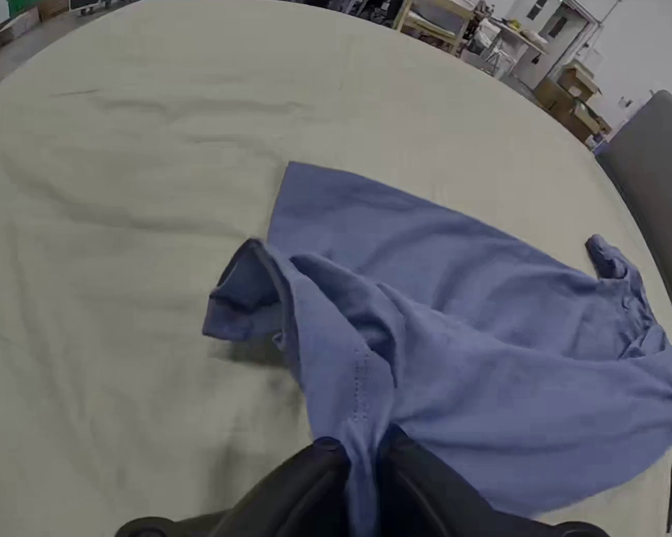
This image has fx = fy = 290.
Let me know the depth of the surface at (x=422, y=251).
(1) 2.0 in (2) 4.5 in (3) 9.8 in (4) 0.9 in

3

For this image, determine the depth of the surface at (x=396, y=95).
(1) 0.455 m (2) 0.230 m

1

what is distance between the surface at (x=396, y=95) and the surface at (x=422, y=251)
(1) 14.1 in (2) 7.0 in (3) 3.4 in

1

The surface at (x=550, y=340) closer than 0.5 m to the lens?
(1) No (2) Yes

2

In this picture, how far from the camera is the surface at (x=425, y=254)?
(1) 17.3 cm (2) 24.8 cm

2

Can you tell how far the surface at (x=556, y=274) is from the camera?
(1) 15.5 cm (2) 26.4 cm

2

